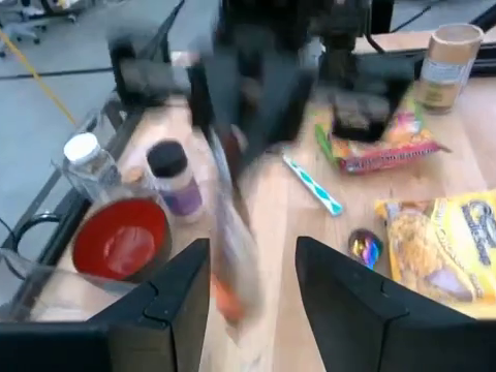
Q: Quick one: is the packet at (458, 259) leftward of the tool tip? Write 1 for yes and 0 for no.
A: 0
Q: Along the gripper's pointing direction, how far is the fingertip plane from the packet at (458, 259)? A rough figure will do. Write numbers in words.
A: One hundred sixty-seven millimetres
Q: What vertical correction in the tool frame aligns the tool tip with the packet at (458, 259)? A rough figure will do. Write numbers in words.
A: One hundred eight millimetres down
